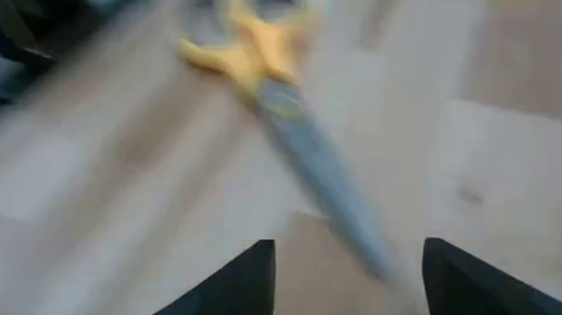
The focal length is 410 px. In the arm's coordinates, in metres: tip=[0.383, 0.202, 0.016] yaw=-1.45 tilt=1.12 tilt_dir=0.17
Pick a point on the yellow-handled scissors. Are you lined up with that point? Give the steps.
Yellow-handled scissors: pixel (243, 30)
Spot straight below the gripper: (343, 302)
Gap right in the image: about -0.043 m
Gap up in the image: about 0.143 m
Image right, in the arm's axes = (cos(yaw), sin(yaw)) = (cos(-1.45), sin(-1.45)) = (0.121, -0.993)
Image up, in the arm's axes = (-sin(yaw), cos(yaw)) = (0.993, 0.121)
Move = gap right * image right + gap up * image up = -0.043 * (0.121, -0.993) + 0.143 * (0.993, 0.121) = (0.137, 0.060) m
Target = tip + move = (0.383, 0.202) + (0.137, 0.060) = (0.520, 0.262) m
Length of the move = sqrt(0.137^2 + 0.060^2) = 0.150 m
Lined up (within 0.02 m)? 0.150 >= 0.02, so no
